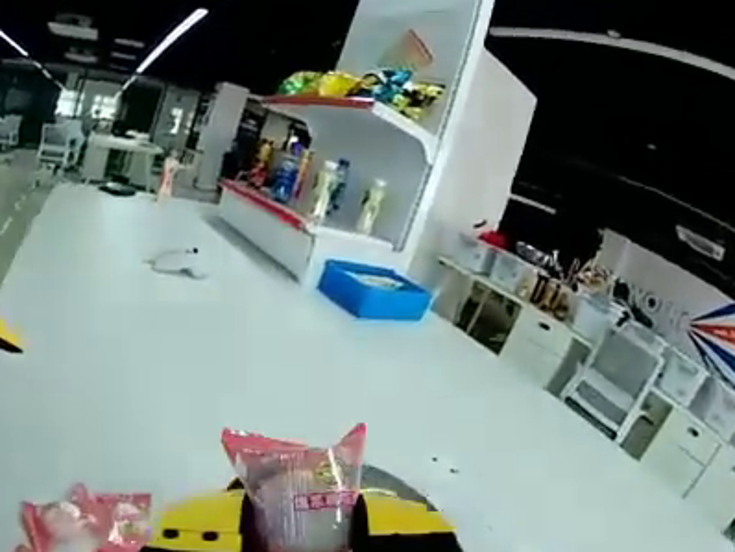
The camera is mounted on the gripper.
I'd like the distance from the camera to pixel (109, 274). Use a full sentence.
Pixel (109, 274) is at a depth of 2.2 feet.
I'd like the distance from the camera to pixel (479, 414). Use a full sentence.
Pixel (479, 414) is at a depth of 2.3 feet.
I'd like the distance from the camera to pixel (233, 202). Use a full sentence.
Pixel (233, 202) is at a depth of 4.7 feet.
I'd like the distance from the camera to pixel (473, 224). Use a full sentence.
Pixel (473, 224) is at a depth of 10.7 feet.
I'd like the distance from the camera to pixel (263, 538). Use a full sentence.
Pixel (263, 538) is at a depth of 0.3 feet.
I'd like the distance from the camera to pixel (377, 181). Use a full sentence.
Pixel (377, 181) is at a depth of 4.0 feet.
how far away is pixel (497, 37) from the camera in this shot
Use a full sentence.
Pixel (497, 37) has a depth from the camera of 9.3 feet.
